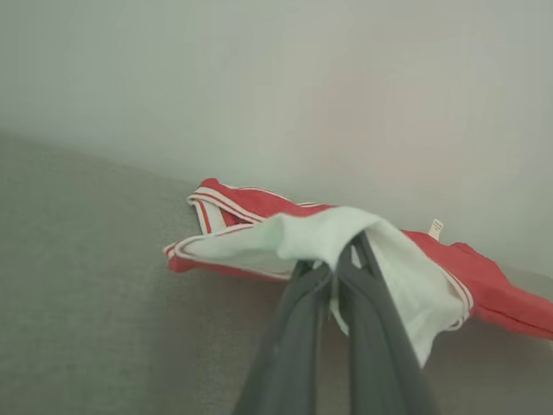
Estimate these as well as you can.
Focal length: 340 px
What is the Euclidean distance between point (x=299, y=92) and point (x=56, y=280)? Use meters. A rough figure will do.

0.38 m.

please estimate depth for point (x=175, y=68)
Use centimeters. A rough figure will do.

47 cm.

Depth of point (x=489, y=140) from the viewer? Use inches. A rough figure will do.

21 in.

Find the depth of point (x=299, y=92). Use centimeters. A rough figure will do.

49 cm.

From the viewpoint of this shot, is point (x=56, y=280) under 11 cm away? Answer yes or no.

No.

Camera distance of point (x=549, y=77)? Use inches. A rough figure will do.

19 in.

